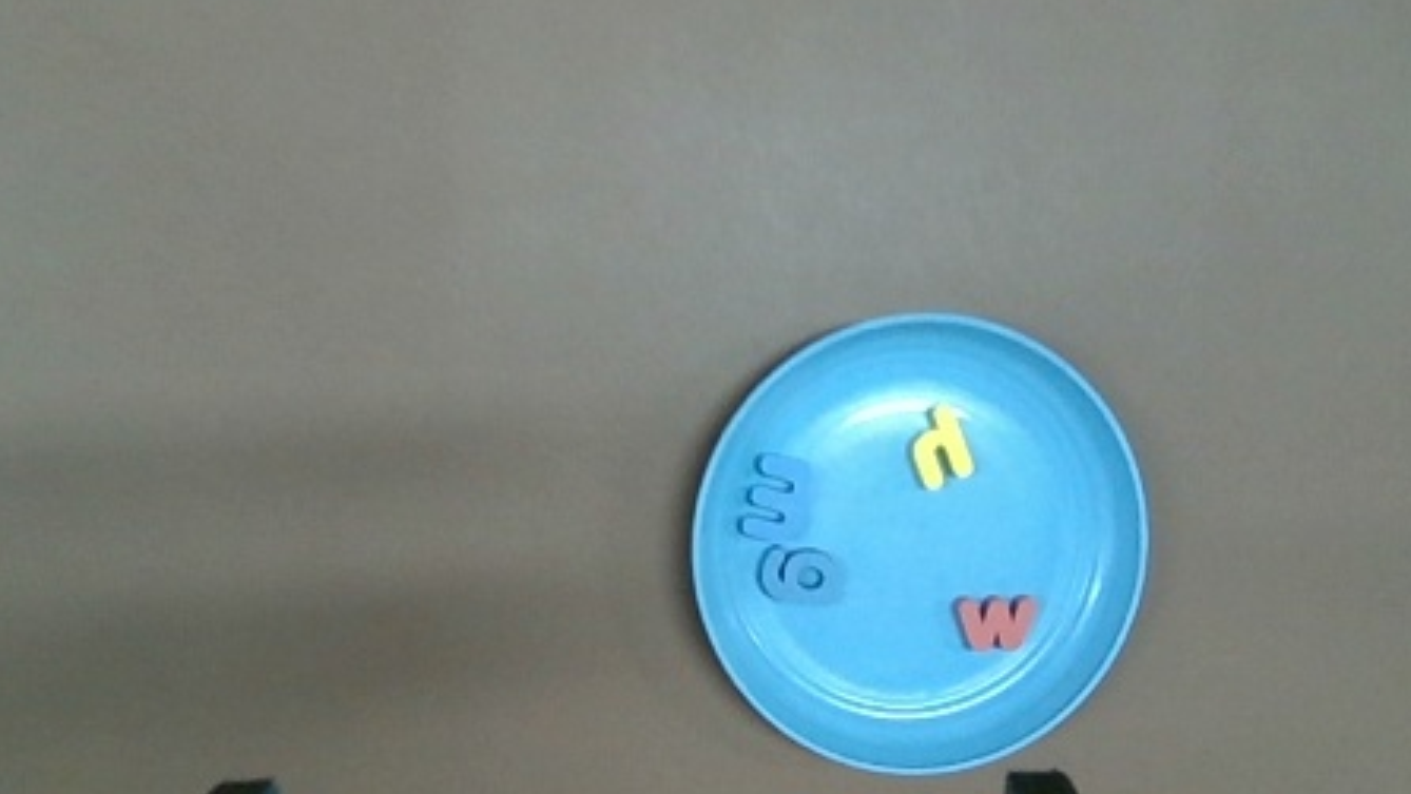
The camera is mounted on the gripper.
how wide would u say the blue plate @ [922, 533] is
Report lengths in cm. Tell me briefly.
Around 20 cm across.

